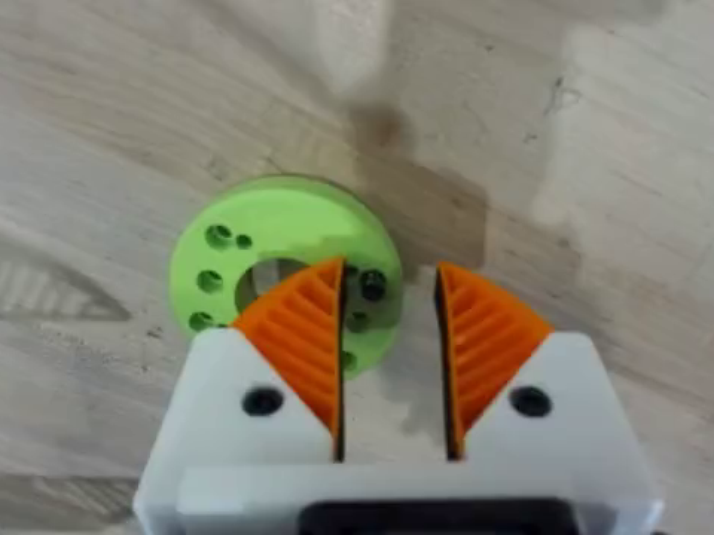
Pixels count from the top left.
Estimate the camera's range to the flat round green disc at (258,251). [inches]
The depth is 8.3 in.

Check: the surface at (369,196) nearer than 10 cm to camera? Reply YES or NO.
NO

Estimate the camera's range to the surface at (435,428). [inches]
Somewhere near 10.1 in.

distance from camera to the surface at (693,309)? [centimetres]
It's about 21.7 cm away.

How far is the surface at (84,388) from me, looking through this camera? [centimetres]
Approximately 25.8 cm.

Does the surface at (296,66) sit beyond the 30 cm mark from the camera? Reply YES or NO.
NO

